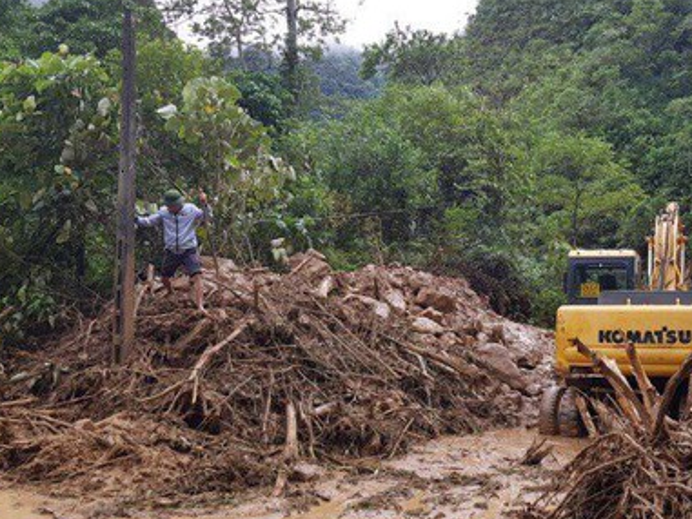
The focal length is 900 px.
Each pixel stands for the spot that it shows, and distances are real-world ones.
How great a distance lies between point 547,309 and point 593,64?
2498 cm

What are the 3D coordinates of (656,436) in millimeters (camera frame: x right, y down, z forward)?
(1489, 852, 4209)

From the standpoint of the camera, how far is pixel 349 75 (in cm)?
6261

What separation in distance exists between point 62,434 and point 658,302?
619cm

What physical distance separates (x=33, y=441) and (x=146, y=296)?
269 centimetres

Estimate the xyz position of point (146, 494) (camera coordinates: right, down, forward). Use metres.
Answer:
(-1.44, 1.71, 6.69)

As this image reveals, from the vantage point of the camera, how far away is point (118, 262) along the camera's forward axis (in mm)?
9009

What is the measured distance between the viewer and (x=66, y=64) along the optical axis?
10193 mm

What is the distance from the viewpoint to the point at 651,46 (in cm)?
4276

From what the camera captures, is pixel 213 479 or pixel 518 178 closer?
pixel 213 479

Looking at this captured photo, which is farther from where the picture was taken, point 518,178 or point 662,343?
point 518,178

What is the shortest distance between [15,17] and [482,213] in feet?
52.5

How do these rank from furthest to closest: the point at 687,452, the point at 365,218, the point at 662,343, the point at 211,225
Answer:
the point at 365,218 → the point at 211,225 → the point at 662,343 → the point at 687,452

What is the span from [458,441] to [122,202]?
4.07 metres

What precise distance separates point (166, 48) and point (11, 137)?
6565mm

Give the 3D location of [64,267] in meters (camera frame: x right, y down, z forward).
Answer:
(-3.27, 0.09, 10.86)

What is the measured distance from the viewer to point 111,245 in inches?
438

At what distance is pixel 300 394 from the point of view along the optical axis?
8622mm

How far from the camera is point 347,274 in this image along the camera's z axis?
1298 centimetres

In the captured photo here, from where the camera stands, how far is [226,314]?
372 inches

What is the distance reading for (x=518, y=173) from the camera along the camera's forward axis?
2200cm

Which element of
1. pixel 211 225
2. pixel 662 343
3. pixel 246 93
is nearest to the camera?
pixel 662 343

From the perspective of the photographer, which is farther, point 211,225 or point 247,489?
point 211,225
